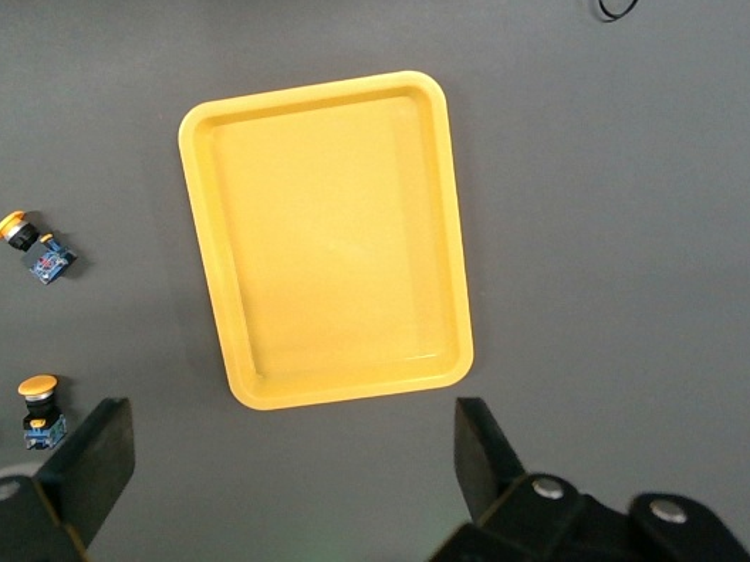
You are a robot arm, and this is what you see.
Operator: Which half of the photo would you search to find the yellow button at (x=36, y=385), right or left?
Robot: left
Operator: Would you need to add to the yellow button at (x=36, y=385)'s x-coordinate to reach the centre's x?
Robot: yes
